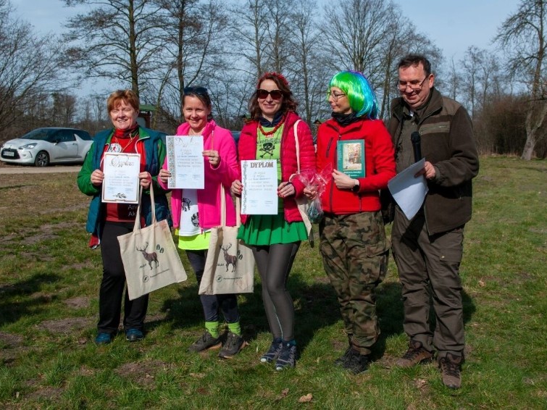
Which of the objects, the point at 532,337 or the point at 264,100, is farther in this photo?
the point at 532,337

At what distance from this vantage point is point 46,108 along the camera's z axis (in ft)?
91.7

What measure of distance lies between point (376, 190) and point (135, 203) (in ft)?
6.00

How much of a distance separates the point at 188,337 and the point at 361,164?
2.16 metres

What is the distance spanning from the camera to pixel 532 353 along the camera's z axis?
425 cm

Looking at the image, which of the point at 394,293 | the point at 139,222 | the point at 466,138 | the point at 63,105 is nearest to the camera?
the point at 466,138

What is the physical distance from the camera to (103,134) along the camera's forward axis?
4.34 meters

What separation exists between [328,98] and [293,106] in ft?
0.96

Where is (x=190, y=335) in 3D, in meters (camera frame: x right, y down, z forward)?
(-0.73, 1.14, 4.69)

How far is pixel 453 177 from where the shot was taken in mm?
3484

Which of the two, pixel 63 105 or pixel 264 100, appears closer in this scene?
pixel 264 100

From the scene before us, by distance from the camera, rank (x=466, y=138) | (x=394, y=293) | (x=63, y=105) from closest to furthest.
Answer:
(x=466, y=138) < (x=394, y=293) < (x=63, y=105)

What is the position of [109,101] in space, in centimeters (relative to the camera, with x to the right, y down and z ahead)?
(-129, -81, 421)

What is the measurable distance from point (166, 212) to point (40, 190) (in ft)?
32.2

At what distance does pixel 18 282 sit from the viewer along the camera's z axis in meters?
6.18

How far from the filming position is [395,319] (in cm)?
516

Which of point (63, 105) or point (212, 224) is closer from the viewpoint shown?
point (212, 224)

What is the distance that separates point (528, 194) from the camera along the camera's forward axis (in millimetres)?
15036

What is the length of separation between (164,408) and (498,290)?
4257mm

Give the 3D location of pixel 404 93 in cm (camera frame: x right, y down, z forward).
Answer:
(91, -78, 370)

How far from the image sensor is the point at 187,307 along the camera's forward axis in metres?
5.41

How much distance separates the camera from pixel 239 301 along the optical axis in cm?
568

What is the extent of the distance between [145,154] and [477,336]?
3.23m
